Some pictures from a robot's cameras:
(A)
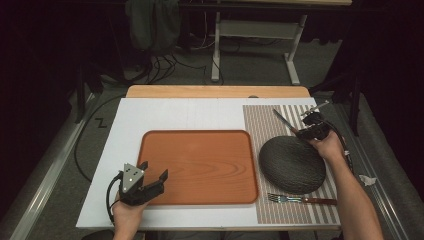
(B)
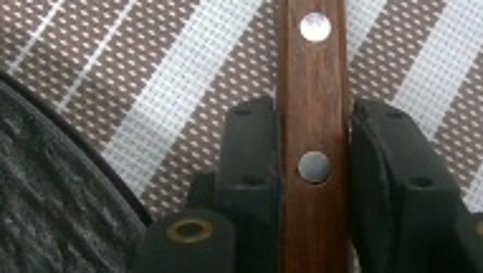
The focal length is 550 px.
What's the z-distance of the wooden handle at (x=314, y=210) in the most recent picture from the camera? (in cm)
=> 9.1 cm
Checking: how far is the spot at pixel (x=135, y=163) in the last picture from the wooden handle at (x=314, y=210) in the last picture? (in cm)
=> 4.1 cm
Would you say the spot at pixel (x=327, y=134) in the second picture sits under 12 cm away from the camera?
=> yes
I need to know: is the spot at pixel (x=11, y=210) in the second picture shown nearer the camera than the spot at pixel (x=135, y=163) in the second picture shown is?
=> yes
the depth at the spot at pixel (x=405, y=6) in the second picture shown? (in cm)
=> 12.0 cm
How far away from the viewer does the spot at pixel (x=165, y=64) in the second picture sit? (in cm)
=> 11.5 cm
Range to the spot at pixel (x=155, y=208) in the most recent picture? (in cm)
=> 11.2 cm
